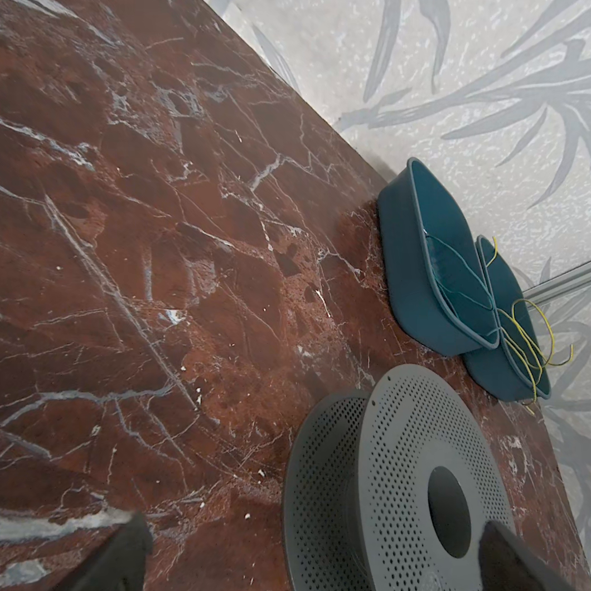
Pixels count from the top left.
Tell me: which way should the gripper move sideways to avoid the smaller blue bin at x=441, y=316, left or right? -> left
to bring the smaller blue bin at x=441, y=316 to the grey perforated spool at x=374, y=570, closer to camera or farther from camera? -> closer
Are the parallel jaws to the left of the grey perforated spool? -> yes
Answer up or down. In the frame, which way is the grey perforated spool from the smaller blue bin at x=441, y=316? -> down
